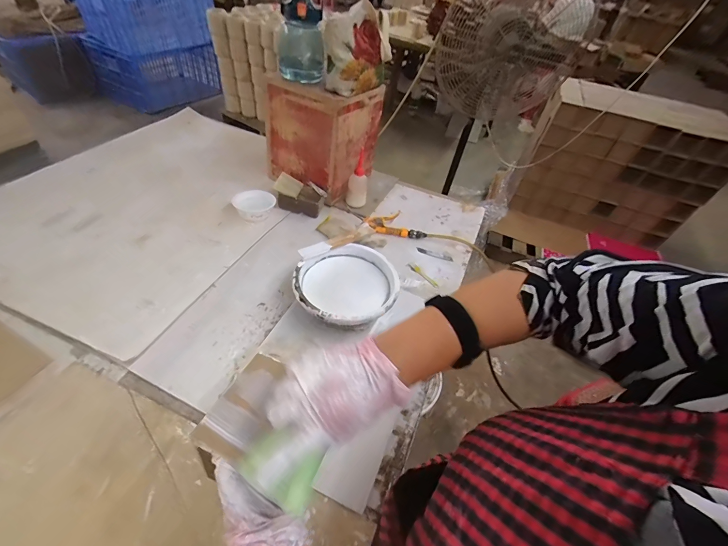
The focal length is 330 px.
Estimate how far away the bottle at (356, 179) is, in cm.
101.1
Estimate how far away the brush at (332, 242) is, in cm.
78.2
